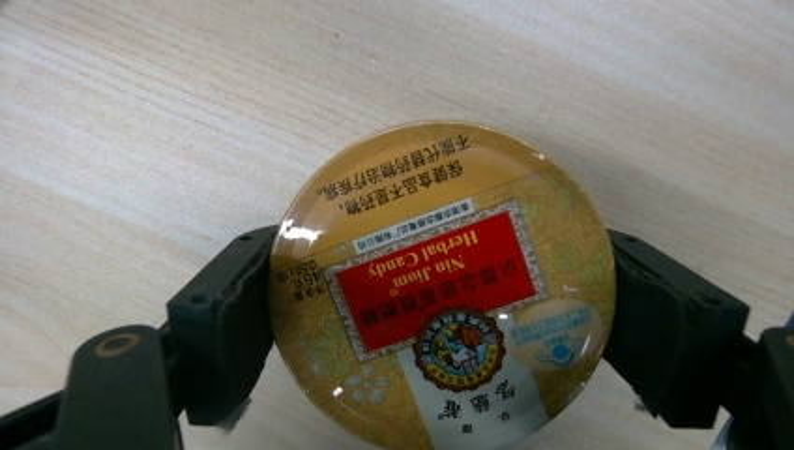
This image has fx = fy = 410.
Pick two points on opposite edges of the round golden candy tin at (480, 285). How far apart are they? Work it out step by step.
Real size ≈ 6.1 cm
Endpoints: (270, 285), (613, 285)
Size in pixels = 613 - 270 = 343 px
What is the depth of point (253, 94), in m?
0.101
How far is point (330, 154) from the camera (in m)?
0.102
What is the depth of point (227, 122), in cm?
10.2
